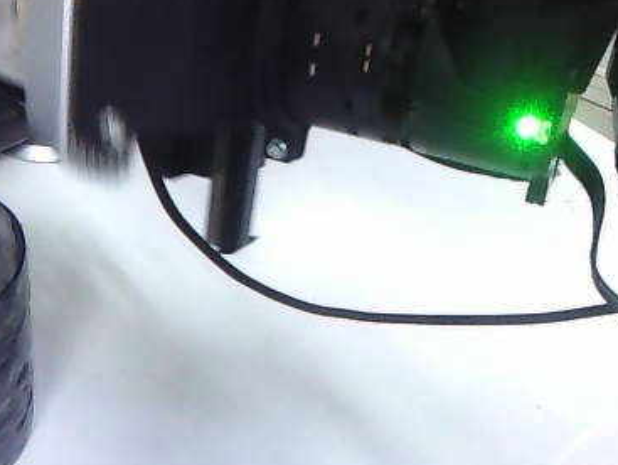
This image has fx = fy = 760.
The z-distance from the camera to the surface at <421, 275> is 42.3 cm.
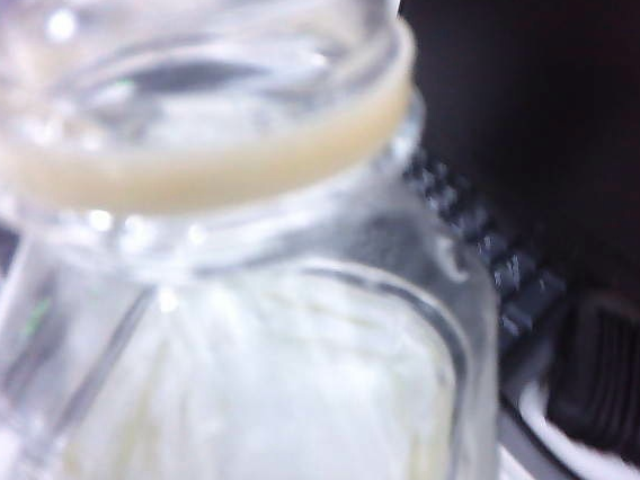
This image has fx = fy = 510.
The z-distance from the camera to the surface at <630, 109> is 17.6 cm.
